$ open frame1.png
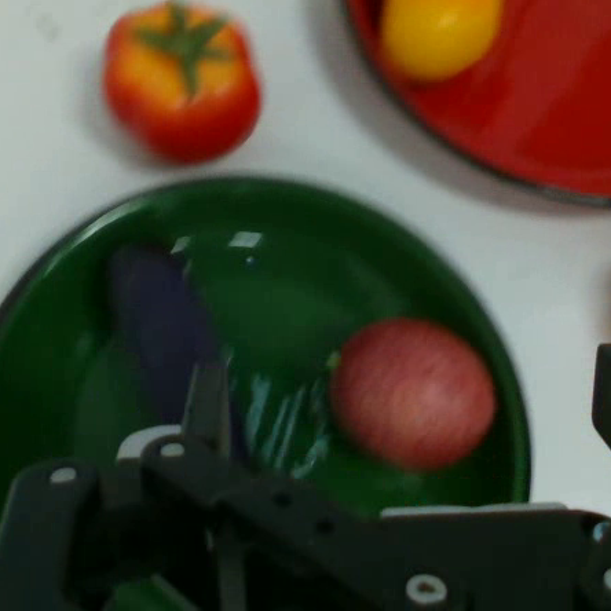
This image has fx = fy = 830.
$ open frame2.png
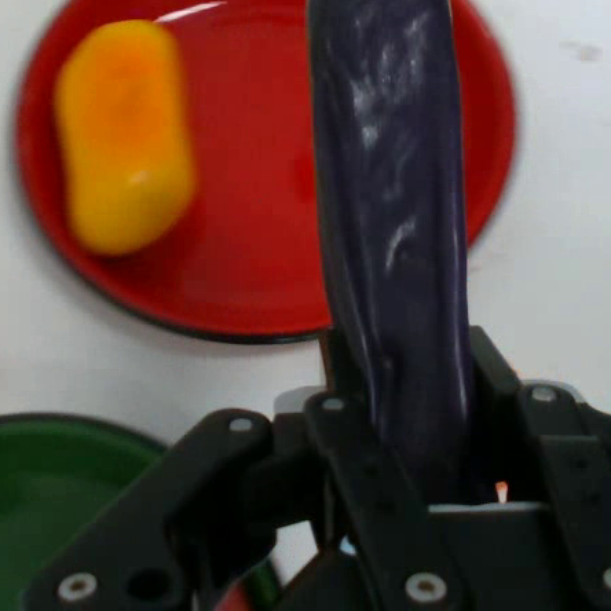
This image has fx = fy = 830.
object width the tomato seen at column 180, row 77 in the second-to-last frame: 6 cm
